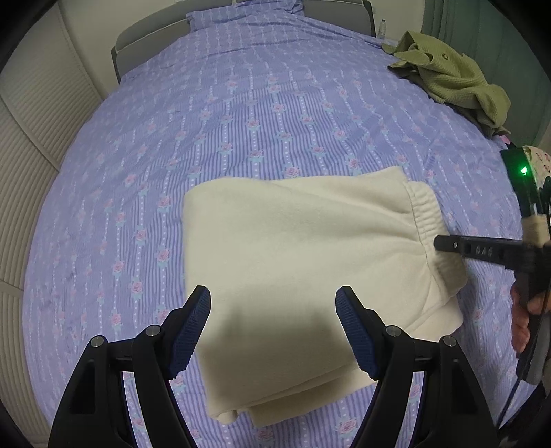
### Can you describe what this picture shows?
A cream-coloured garment lies partly folded on a bed with a patterned lavender-blue cover, with black gripper fingers in the foreground and another gripper at the right.

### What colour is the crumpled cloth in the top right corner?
Olive green

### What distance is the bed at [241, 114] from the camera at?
About 371mm

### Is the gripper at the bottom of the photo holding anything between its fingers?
No, its black fingers are open with nothing held between them.

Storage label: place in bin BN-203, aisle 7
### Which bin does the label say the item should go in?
BN-203

